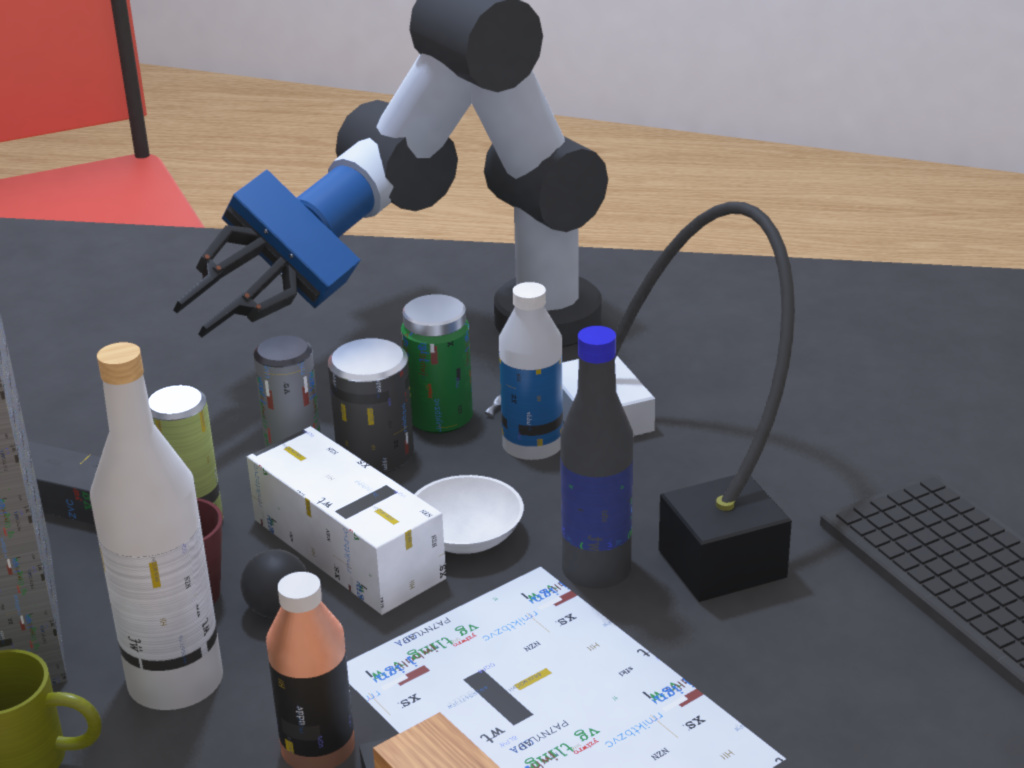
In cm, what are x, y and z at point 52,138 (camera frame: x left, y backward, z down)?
(121.8, -437.5, -65.1)

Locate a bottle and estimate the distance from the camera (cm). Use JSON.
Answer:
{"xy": [152, 548], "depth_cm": 120.9}

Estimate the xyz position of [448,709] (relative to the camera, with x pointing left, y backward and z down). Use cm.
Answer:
(4.9, -128.1, 25.3)

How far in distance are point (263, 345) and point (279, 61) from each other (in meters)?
3.305

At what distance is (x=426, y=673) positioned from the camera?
1317 millimetres

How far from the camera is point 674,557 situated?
55.58 inches

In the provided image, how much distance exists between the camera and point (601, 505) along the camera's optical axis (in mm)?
1358

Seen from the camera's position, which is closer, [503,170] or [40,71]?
[503,170]

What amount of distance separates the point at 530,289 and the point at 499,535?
236 millimetres

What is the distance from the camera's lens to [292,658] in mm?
1172

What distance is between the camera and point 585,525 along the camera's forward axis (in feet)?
4.499

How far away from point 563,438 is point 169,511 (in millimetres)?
330

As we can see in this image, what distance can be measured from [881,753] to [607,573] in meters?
0.281

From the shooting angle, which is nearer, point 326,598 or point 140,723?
point 140,723

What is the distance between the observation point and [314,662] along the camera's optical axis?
3.853ft

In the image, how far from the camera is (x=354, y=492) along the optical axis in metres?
1.411

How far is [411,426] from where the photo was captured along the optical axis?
1564 mm

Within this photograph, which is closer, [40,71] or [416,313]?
[416,313]
